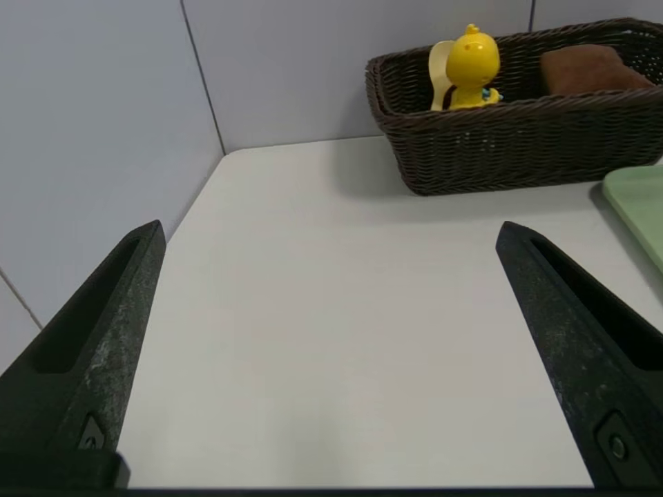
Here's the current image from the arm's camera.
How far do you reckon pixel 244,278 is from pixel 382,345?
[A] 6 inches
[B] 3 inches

A

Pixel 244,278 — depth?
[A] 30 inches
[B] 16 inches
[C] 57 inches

B

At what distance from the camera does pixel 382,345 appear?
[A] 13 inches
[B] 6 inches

A

